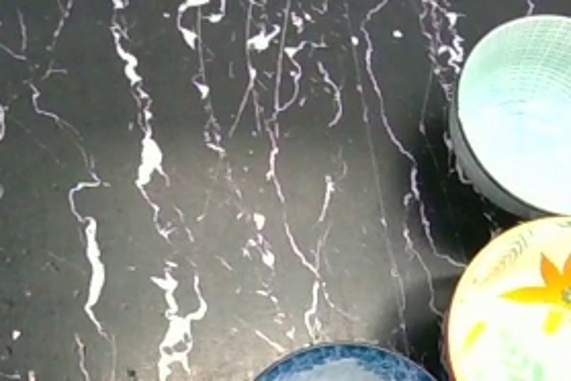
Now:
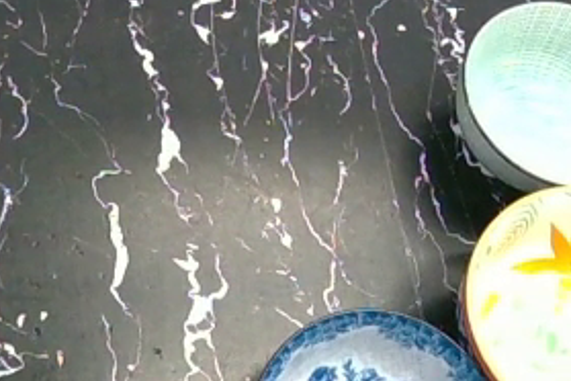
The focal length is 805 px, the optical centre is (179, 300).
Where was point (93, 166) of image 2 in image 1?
[70, 178]
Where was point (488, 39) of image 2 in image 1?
[485, 54]
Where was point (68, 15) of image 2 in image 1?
[49, 16]
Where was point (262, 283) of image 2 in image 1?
[242, 304]
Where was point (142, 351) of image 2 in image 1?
[116, 373]
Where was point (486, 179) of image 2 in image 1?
[478, 197]
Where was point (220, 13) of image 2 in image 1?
[207, 15]
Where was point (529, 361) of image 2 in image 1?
out of view
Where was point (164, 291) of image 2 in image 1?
[141, 311]
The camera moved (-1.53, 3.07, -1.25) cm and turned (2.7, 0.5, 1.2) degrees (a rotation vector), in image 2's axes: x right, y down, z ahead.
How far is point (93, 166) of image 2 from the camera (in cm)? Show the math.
Same point in image 1: (70, 178)
Lens distortion: small
Corrected for the turn = (70, 178) rotated by (-2.7, -0.5, -1.2) degrees = (61, 219)
Shift in y = 219 - 166 = 53 px
Pixels from centre = 219 - 300 = -81 px
Depth = (focal length · move down - pixels from centre · move ahead) / shift = (805 · 3.07 - (-81) · (-1.25)) / 53 = (2471.35 - 101.25) / 53 = 2370.1 / 53 = 44.7 cm
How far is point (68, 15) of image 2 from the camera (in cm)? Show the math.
Same point in image 1: (49, 16)
Lens distortion: small
Corrected for the turn = (49, 16) rotated by (-2.7, -0.5, -1.2) degrees = (38, 60)
Shift in y = 60 - 15 = 45 px
Pixels from centre = 60 - 300 = -240 px
Depth = (focal length · move down - pixels from centre · move ahead) / shift = (805 · 3.07 - (-240) · (-1.25)) / 45 = (2471.35 - 300) / 45 = 2171.35 / 45 = 48.3 cm
